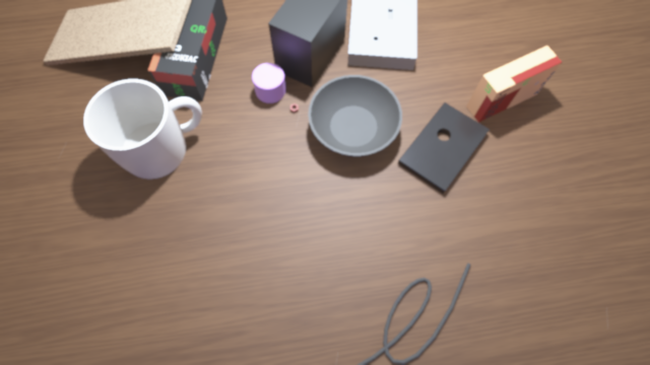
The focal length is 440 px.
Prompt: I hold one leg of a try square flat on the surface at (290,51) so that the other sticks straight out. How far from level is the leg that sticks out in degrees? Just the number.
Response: 0

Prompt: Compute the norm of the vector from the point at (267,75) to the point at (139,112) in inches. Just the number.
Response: 6.1

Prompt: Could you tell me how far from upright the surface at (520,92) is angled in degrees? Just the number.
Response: 0

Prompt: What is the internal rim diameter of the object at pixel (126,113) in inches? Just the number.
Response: 3.1

